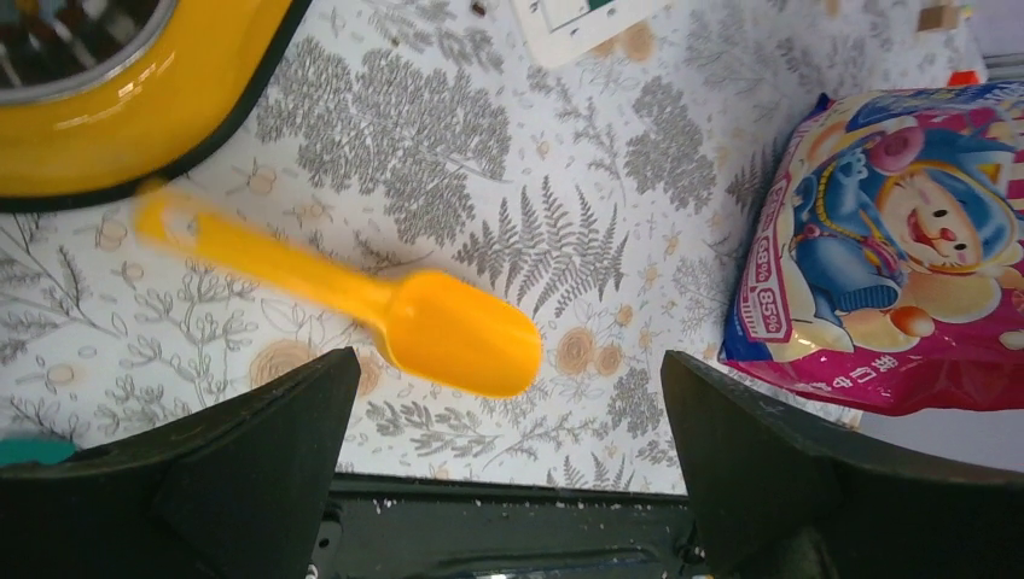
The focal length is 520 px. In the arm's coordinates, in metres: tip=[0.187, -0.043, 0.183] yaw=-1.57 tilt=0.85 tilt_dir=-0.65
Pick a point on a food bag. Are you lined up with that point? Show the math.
Food bag: pixel (876, 319)
Going straight down, the gripper lands at: (360, 283)
Gap right in the image ≈ 0.351 m
Gap up in the image ≈ -0.050 m
Image right, in the arm's axes = (cos(yaw), sin(yaw)) = (cos(-1.57), sin(-1.57)) = (0.001, -1.000)
Image up, in the arm's axes = (-sin(yaw), cos(yaw)) = (1.000, 0.001)
Move = gap right * image right + gap up * image up = 0.351 * (0.001, -1.000) + (-0.050) * (1.000, 0.001) = (-0.050, -0.351) m
New position = tip + move = (0.187, -0.043) + (-0.050, -0.351) = (0.137, -0.394) m
Distance to move = sqrt((-0.050)^2 + (-0.351)^2) = 0.355 m
Lined up (within 0.02 m)? 0.355 >= 0.02, so no
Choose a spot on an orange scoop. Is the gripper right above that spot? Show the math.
Orange scoop: pixel (438, 314)
Going straight down, the gripper lands at: (360, 283)
Gap right in the image ≈ 0.047 m
Gap up in the image ≈ -0.025 m
Image right, in the arm's axes = (cos(yaw), sin(yaw)) = (cos(-1.57), sin(-1.57)) = (0.001, -1.000)
Image up, in the arm's axes = (-sin(yaw), cos(yaw)) = (1.000, 0.001)
Move = gap right * image right + gap up * image up = 0.047 * (0.001, -1.000) + (-0.025) * (1.000, 0.001) = (-0.025, -0.047) m
New position = tip + move = (0.187, -0.043) + (-0.025, -0.047) = (0.162, -0.090) m
Distance to move = sqrt((-0.025)^2 + (-0.047)^2) = 0.053 m
Lined up (within 0.02 m)? 0.053 >= 0.02, so no
